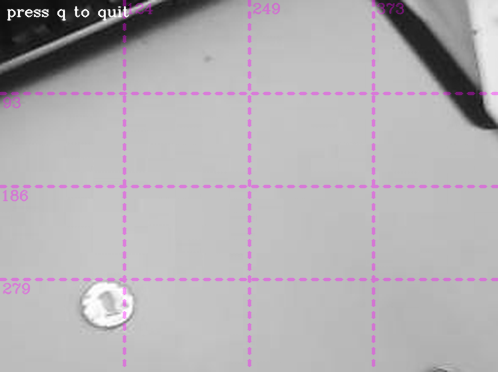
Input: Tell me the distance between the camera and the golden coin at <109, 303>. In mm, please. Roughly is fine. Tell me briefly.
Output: Somewhere near 273 mm.
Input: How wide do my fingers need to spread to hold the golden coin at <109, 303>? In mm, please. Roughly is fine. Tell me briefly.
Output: Close to 19 mm.
